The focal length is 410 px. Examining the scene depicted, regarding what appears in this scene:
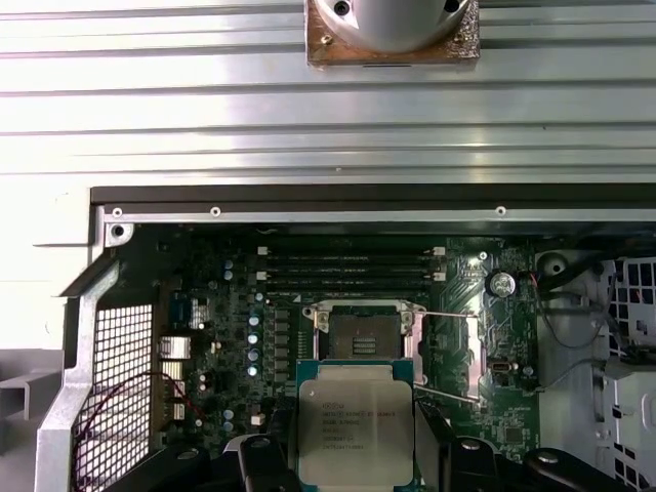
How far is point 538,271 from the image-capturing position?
351 mm

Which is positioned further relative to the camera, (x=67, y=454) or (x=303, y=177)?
(x=303, y=177)

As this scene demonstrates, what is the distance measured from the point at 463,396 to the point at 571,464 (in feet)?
0.802

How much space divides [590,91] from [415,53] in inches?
6.35

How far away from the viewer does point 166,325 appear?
328 mm

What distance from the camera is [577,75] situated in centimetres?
36.4

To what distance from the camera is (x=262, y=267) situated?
0.339 m

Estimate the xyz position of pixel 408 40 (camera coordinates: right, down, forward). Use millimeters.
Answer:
(72, -185, 354)

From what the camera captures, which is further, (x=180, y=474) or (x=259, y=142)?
(x=259, y=142)

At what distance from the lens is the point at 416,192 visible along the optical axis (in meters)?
0.194

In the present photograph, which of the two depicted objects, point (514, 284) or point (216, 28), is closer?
point (514, 284)

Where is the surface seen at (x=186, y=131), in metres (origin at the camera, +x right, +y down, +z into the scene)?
(-0.132, -0.112, 0.379)

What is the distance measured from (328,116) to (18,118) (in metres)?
0.301

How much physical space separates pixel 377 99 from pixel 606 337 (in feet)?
0.938

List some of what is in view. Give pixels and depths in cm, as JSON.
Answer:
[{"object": "table", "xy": [308, 124], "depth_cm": 37.4}, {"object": "cpu", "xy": [355, 425], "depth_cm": 15.0}]

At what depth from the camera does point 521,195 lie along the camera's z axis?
0.630ft

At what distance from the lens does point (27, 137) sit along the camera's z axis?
0.388 metres

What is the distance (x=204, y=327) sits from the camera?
0.336 meters
